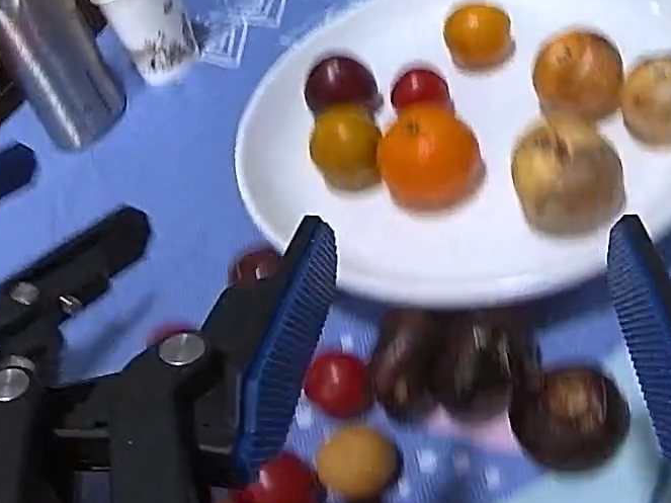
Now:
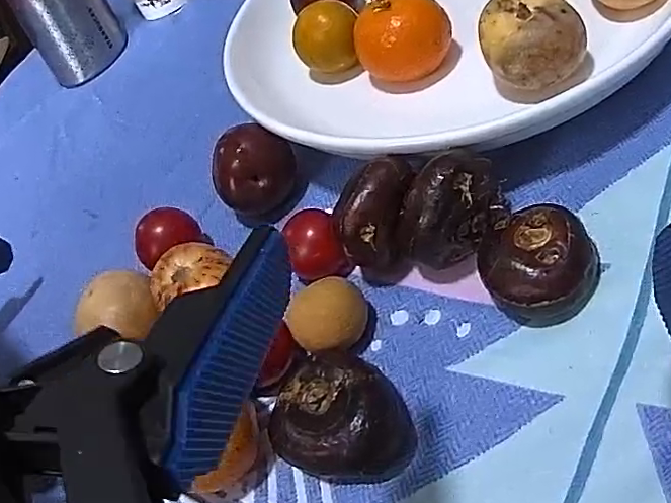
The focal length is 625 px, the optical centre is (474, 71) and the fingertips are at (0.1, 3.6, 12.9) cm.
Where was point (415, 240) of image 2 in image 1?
[448, 393]
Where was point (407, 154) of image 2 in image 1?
[441, 309]
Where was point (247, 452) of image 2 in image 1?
out of view
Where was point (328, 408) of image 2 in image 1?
out of view
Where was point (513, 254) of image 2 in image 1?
[550, 419]
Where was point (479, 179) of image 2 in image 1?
[515, 338]
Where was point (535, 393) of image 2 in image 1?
out of view
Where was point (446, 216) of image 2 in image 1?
[482, 377]
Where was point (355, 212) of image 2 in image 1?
[387, 369]
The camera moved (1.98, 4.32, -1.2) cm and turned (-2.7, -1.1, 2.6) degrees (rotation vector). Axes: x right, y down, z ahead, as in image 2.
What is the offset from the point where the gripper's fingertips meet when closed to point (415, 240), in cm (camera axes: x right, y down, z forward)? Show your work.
In image 1: (448, 393)
Lens distortion: too large to triangulate
Depth by eye ~ 20.3 cm
Right of the camera ~ -2.0 cm
Down from the camera ~ 5.7 cm
From the fingertips = (right, down, depth) - fingertips = (-2.0, 5.7, 20.3) - (0.1, 3.6, 12.9) = (-2.1, 2.1, 7.4) cm
Between the fingers? no
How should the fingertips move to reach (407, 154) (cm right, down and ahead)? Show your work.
In image 1: (441, 309)
Lens distortion: too large to triangulate
Depth by eye ~ 22.3 cm
Right of the camera = (x - centre x) * depth / focal length = (407 - 474) * 22.3 / 625 = -2.4 cm
Down from the camera = (y - centre y) * depth / focal length = (154 - 71) * 22.3 / 625 = 3.0 cm
From the fingertips = (right, down, depth) - fingertips = (-2.4, 3.0, 22.3) - (0.1, 3.6, 12.9) = (-2.5, -0.6, 9.4) cm
Between the fingers? no
